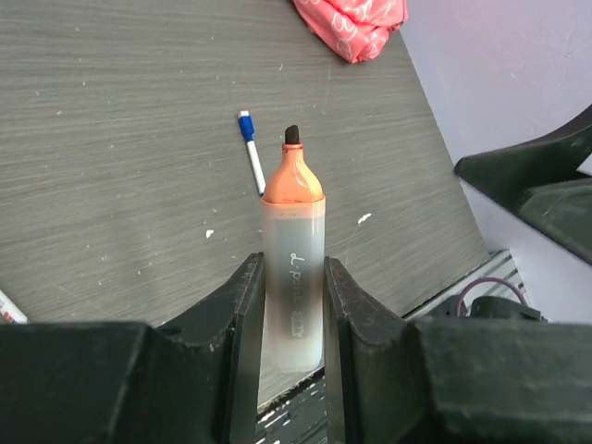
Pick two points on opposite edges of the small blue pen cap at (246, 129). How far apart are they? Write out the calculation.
True span ~ 3.9 cm
Endpoints: (242, 111), (250, 141)
Apparent span = sqrt((250 - 242)**2 + (141 - 111)**2) = 31 px
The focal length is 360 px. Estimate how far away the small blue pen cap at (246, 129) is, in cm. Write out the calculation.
Distance = focal length * true span / apparent span = 360 * 3.9 / 31 = 45.3 cm
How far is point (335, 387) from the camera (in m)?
0.09
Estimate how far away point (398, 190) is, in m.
0.59
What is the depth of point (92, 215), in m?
0.34
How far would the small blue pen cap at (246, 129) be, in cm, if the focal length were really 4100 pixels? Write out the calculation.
Distance = focal length * true span / apparent span = 4100 * 3.9 / 31 = 515.8 cm
